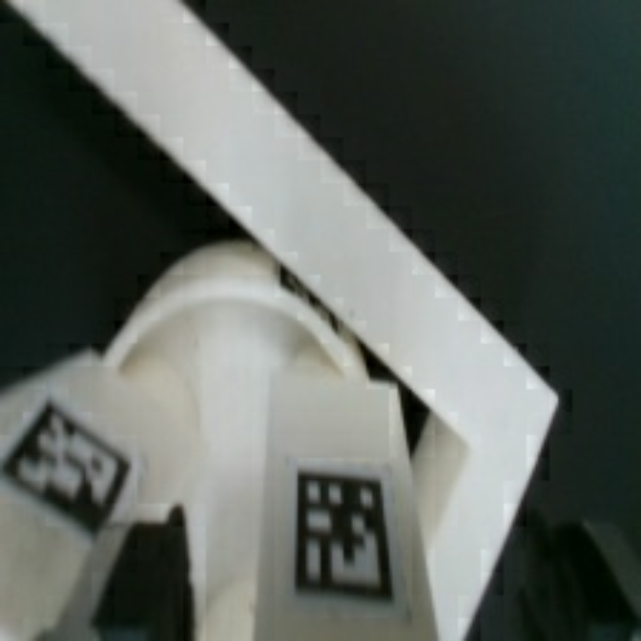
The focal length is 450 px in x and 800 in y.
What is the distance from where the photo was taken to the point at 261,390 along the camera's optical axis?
0.492ft

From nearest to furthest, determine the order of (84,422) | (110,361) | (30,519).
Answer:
(30,519) → (84,422) → (110,361)

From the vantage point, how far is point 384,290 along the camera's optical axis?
0.126 m

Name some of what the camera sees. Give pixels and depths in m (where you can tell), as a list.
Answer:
- seat [207,310]
- long white border rail [344,230]: 0.122 m

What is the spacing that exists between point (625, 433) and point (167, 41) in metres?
0.177

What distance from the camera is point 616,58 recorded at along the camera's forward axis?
151 mm

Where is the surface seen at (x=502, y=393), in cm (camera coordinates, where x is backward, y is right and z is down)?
(-13.4, 5.2, 1.3)

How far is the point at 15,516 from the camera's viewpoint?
81 mm

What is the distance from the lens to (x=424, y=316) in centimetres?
12.8

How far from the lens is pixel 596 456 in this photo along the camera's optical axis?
17.3 cm

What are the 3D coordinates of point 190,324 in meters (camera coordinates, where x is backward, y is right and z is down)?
(-0.145, -0.043, 0.002)

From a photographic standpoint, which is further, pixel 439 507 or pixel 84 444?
pixel 439 507

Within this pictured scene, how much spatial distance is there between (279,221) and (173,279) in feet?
0.113

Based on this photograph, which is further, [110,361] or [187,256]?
[187,256]

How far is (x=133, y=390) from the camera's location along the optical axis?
12.2cm

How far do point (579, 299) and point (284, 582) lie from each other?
12.8cm

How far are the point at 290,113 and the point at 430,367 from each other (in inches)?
2.50

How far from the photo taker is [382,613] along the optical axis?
8.9cm
